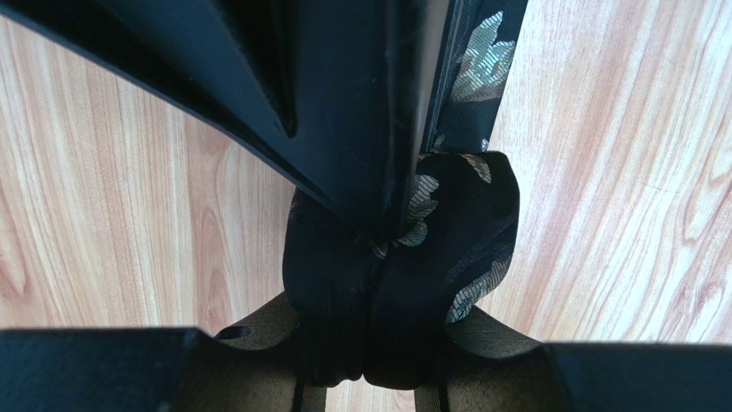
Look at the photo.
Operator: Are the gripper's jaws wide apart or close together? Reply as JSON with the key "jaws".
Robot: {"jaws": "close together"}
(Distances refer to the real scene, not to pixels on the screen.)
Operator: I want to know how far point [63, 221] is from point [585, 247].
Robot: 21.9 cm.
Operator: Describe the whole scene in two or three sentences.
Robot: The camera looks at a light surface with a wood-grain pattern. A smooth black object comes in from the top, next to dark cloth with pale leaf-like shapes. Black gripper parts run along the bottom edge.
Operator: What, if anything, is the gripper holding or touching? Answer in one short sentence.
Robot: It appears to be touching dark fabric with a pale leaf-like pattern.
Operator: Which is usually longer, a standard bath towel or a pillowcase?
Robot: A bath towel
